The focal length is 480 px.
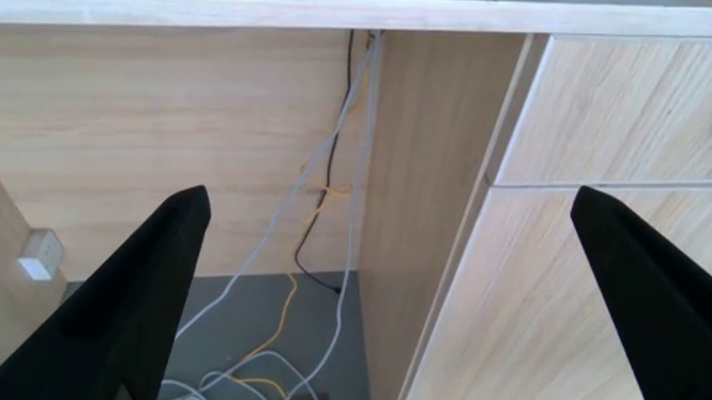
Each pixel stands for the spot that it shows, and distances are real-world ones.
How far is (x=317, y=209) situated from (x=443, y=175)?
2.035 ft

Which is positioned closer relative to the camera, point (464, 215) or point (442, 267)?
point (464, 215)

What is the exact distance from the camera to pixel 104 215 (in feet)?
3.459

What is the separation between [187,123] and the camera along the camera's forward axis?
901mm

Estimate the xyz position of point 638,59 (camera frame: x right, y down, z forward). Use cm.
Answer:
(16.2, -8.0, 28.0)

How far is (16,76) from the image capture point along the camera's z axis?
0.811 meters

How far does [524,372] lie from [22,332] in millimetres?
1000

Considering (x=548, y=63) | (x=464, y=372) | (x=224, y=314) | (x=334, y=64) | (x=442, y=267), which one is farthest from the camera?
(x=224, y=314)

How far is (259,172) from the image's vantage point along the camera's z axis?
0.995 metres

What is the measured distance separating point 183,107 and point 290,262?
1.595 feet

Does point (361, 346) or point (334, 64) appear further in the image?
point (361, 346)

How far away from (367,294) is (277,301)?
0.264m

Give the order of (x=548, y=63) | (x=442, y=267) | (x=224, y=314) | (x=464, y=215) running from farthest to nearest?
(x=224, y=314), (x=442, y=267), (x=464, y=215), (x=548, y=63)

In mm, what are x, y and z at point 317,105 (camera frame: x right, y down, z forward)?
(-67, -166, 888)

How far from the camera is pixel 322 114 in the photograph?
90.1cm

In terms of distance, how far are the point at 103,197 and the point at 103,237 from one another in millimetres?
132

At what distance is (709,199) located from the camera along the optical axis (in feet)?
1.140

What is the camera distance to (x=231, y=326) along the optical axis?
3.741 feet

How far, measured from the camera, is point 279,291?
120.3 cm

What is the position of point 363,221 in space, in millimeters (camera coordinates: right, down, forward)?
(19, 52, 1081)

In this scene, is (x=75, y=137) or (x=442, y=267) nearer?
(x=442, y=267)

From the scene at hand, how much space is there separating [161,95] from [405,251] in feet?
1.691

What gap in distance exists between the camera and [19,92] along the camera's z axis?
83.3 centimetres
